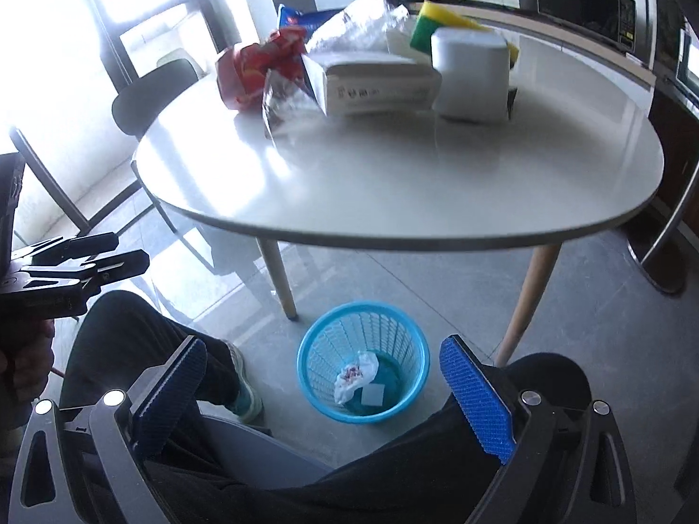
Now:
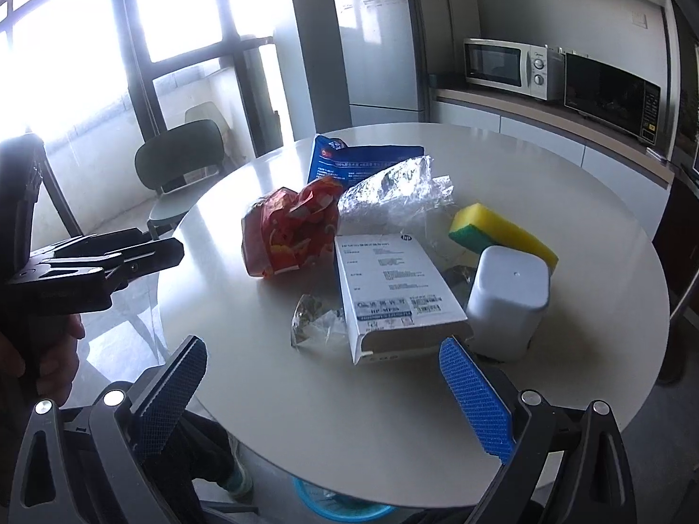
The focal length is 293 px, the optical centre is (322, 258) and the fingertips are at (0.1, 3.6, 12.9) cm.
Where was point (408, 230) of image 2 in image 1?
[373, 52]
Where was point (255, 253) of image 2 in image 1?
[229, 82]
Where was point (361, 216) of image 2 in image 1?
[327, 46]
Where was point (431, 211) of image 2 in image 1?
[392, 32]
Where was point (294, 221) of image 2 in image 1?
[264, 56]
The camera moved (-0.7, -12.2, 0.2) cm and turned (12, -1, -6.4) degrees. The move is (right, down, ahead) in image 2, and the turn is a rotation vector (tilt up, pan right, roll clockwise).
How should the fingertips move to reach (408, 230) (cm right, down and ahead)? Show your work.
Same point in image 1: (373, 52)
Lens distortion: too large to triangulate
Depth by eye ~ 27.0 cm
Right of the camera ~ 8.2 cm
Down from the camera ~ -2.6 cm
Offset = (right, down, depth) - fingertips = (8.2, -2.6, 27.0) - (0.1, 3.6, 12.9) = (8.1, -6.2, 14.1) cm
Would the fingertips close on that exact spot? no
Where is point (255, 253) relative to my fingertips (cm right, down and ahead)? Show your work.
Same point in image 1: (229, 82)
Lens distortion: too large to triangulate
Depth by eye ~ 27.0 cm
Right of the camera = (x - centre x) * depth / focal length = (255 - 322) * 27.0 / 293 = -6.2 cm
Down from the camera = (y - centre y) * depth / focal length = (253 - 258) * 27.0 / 293 = -0.5 cm
Offset = (right, down, depth) - fingertips = (-6.2, -0.5, 27.0) - (0.1, 3.6, 12.9) = (-6.3, -4.1, 14.1) cm
Would the fingertips close on that exact spot? no
